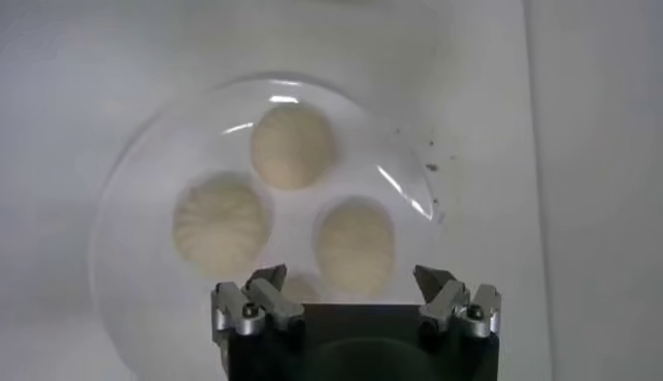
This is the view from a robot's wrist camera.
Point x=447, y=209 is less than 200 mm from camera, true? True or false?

False.

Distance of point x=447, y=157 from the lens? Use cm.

Depth: 36.9 cm.

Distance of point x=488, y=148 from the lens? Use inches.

Its depth is about 15.0 in.

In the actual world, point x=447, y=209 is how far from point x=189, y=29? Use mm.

About 316 mm.

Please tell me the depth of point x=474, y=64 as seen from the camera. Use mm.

The camera is 389 mm from point x=474, y=64.

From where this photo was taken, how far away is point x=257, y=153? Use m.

About 0.322 m.

